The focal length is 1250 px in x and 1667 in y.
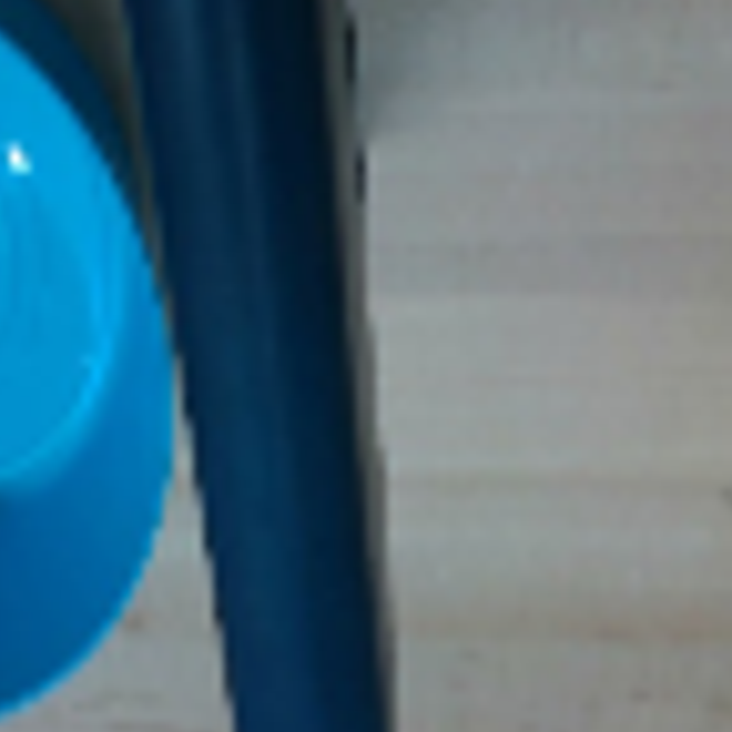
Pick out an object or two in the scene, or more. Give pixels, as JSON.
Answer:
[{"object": "long dark strip", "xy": [269, 340]}]

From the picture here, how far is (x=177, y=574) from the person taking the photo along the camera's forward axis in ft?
1.00

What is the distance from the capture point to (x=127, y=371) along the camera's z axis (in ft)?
0.88

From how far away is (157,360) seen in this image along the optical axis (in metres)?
0.26

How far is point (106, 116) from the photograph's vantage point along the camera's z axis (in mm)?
238
